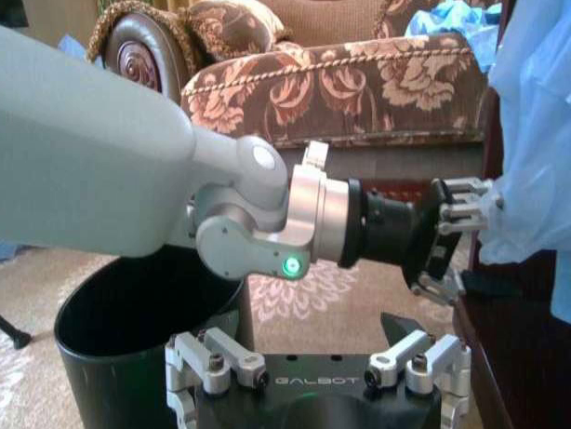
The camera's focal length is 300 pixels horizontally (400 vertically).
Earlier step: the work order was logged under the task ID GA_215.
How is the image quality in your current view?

The image is slightly soft and grainy, but the main objects are easy to make out.

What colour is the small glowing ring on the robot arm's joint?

Green

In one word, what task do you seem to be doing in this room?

Cleaning

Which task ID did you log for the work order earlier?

The work order was logged under task ID GA_215.

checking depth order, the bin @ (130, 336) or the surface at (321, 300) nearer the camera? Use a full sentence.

Comparing the bin @ (130, 336) with the surface at (321, 300), the nearer to the camera is the bin @ (130, 336).

